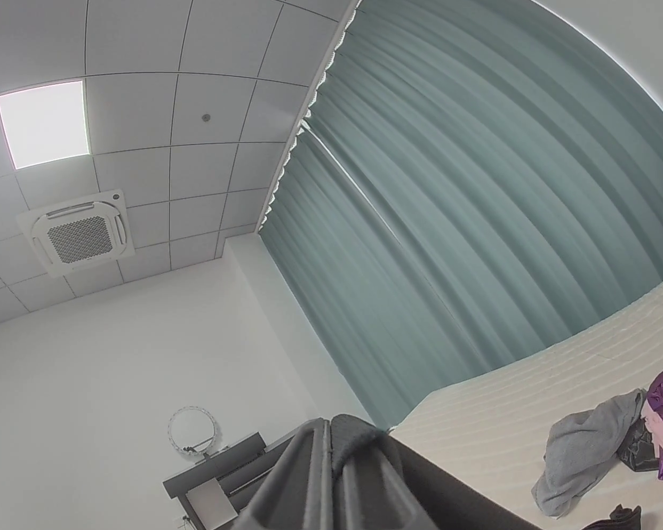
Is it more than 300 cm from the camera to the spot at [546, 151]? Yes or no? no
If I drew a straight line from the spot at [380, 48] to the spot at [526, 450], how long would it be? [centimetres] 233 cm
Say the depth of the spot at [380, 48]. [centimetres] 168 cm
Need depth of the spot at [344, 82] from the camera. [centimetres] 199 cm
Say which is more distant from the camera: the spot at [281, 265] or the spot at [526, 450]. the spot at [281, 265]
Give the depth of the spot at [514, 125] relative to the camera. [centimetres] 125 cm
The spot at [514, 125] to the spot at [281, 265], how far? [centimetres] 279 cm
